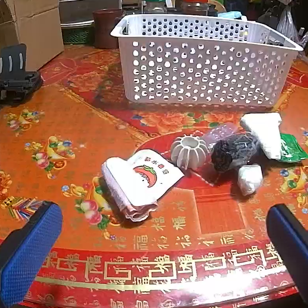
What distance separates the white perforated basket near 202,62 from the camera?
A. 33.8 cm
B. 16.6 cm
A

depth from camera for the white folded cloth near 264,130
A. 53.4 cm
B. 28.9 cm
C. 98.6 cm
B

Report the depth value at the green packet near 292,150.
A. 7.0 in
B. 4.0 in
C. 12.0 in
C

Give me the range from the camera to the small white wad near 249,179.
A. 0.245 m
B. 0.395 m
A

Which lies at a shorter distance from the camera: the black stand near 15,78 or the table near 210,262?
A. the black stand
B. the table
B

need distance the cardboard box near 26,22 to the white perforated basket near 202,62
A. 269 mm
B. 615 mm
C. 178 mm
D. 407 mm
D

